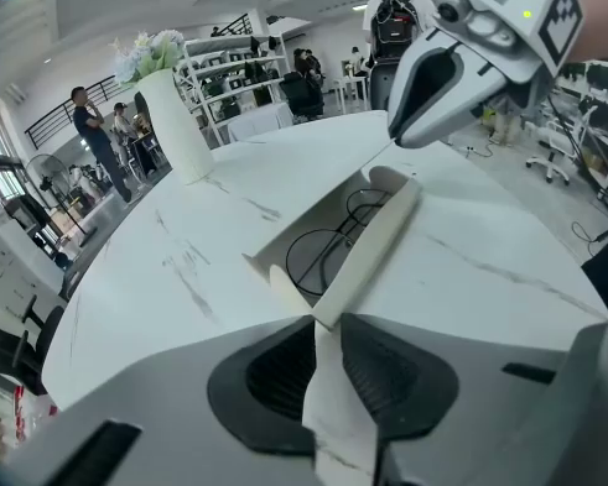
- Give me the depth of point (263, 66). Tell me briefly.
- Measured from the camera, point (263, 66) is 2552 millimetres away.
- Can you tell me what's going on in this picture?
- Robot grippers are working over a white marbled table that holds an open case with black-framed glasses and a white vase of flowers, with people and shelves in the room behind.
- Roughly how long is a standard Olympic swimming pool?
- An Olympic swimming pool is 50 metres long.
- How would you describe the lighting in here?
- Bright and fairly even
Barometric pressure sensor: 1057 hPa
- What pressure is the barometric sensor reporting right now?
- The barometric sensor is reporting 1057 hPa.
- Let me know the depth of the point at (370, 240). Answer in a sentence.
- Along the camera's viewing axis, the point at (370, 240) is 139 millimetres out.
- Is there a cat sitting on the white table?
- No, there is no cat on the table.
